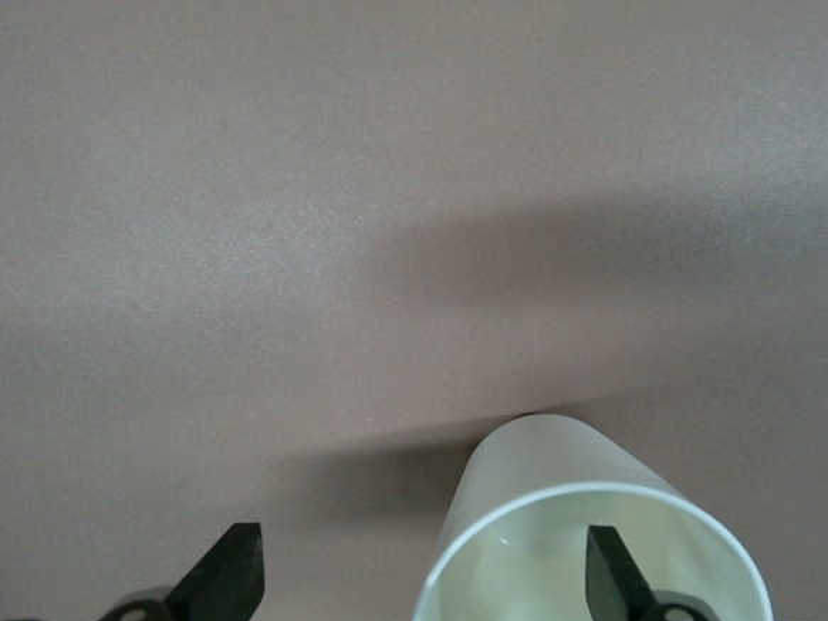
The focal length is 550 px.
The up/down move of the end effector in its own frame that lines it up with the cup is 2.2cm down.
With the gripper as reference, the cup sits to the right.
